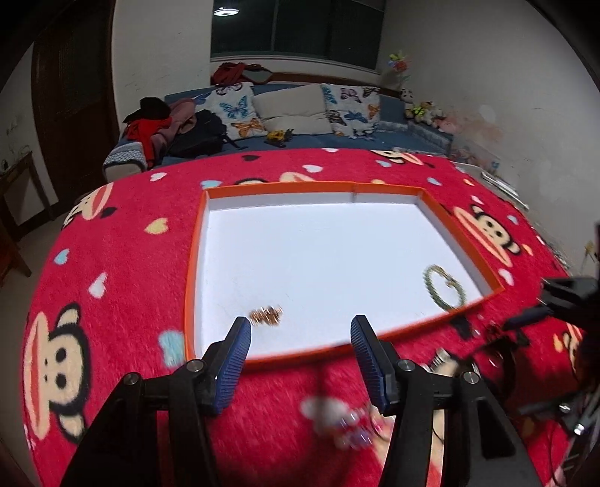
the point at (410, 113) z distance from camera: 179.7 cm
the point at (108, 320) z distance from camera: 14.9 cm
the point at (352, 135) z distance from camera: 160.9 cm
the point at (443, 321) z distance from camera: 17.0 cm
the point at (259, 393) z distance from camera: 13.5 cm
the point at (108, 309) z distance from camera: 15.6 cm
